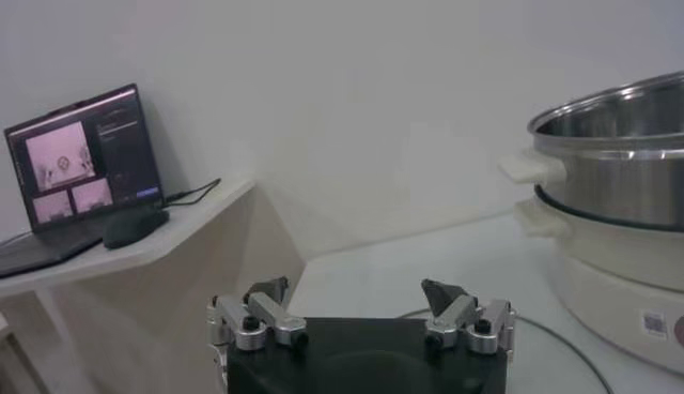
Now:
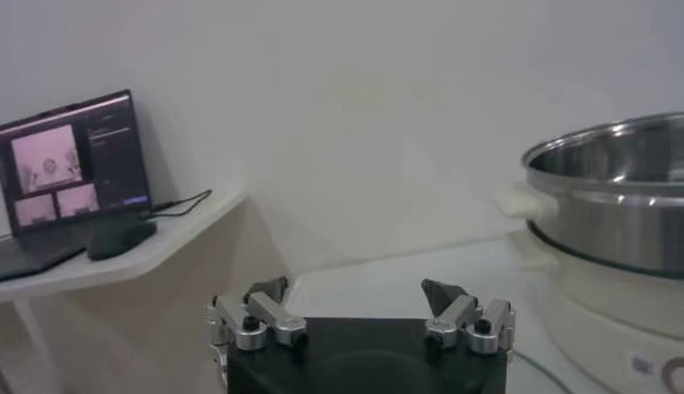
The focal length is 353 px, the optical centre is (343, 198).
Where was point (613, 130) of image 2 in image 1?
[622, 93]
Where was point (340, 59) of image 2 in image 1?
[341, 40]
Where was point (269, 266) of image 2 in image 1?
[280, 249]
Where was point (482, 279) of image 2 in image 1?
[493, 254]
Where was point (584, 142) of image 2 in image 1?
[591, 108]
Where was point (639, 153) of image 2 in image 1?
[650, 115]
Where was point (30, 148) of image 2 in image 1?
[43, 146]
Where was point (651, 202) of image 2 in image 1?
[662, 156]
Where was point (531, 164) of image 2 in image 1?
[538, 130]
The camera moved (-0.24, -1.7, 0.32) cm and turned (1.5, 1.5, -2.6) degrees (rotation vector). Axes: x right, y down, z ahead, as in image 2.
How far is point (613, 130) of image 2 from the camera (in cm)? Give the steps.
Match in image 1: (622, 93)
Lens distortion: small
With the camera's turn undone = (622, 93) rotated by (-1.5, -1.5, 2.6) degrees = (610, 117)
Disparity in y = 117 − 130 = -13 px
Pixels from centre = 117 − 198 = -81 px
Depth = (focal length × move down − pixels from centre × move ahead) / disparity = (353 × (-1.7) − (-81) × 0.32) / (-13) = (-600.1 − (-25.92)) / (-13) = -574.18 / (-13) = 44.2 cm
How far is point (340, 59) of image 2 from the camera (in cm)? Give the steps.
Match in image 1: (341, 40)
Lens distortion: small
With the camera's turn undone = (341, 40) rotated by (-1.5, -1.5, 2.6) degrees = (339, 51)
Disparity in y = 51 − 59 = -8 px, too small to triangulate
Depth by eye ≈ 65.8 cm
